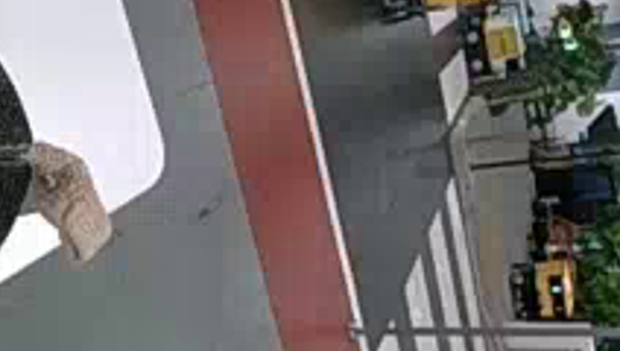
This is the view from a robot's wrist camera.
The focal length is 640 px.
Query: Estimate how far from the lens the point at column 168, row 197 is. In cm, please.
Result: I'd estimate 197.7 cm.
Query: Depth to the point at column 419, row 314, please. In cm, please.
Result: Close to 477.4 cm.
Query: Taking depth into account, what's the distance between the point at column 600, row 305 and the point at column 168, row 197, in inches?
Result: Around 376.5 in.
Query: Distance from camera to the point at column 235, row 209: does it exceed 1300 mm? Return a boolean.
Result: True
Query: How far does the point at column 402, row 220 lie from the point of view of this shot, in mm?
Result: About 4646 mm from the camera.
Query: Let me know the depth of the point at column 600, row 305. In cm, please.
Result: Roughly 1005.3 cm.
